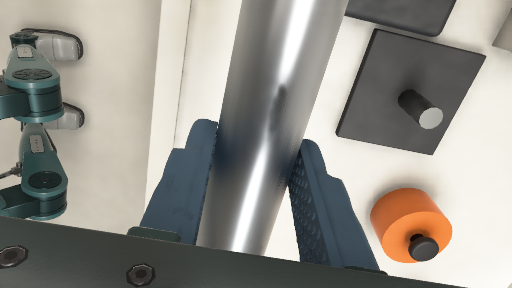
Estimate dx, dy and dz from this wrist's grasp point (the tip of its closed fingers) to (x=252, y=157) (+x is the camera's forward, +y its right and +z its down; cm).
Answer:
(-2.7, 0.0, 0.3)

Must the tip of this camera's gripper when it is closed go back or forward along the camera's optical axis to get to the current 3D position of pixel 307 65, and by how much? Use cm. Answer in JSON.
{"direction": "back", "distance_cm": 4.2}

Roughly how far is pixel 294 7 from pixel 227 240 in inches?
3.88

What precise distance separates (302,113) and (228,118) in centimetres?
2.8

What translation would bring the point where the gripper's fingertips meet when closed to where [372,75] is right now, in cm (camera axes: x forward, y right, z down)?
(21.8, 13.2, -7.9)

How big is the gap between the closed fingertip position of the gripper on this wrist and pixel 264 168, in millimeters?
27

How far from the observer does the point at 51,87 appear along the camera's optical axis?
721 mm

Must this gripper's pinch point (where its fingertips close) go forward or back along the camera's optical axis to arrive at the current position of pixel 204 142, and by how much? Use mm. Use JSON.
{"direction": "back", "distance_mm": 27}

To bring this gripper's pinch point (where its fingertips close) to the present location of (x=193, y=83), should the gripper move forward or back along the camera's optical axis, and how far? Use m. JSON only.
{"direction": "forward", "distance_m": 0.232}

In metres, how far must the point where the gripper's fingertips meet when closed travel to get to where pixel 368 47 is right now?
0.265

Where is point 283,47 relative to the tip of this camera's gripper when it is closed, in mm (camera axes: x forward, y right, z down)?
(-46, 10, -33)

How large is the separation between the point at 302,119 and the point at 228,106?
2.8 cm

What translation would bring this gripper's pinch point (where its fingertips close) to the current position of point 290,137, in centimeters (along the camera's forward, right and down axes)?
(-2.8, 1.4, -0.4)

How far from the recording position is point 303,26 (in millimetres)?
103

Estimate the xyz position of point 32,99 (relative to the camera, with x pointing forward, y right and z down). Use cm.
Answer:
(70.4, -47.6, -9.5)

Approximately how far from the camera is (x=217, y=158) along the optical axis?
136 millimetres

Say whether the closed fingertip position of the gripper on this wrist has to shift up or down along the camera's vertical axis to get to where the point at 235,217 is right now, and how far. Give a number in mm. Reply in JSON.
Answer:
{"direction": "down", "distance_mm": 29}

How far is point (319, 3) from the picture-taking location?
10.1cm

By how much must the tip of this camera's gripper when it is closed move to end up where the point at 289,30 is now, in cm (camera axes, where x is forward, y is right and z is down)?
(-4.9, 1.2, -3.7)

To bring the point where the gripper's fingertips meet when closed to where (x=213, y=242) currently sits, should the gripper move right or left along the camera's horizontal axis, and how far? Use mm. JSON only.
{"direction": "left", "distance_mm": 18}
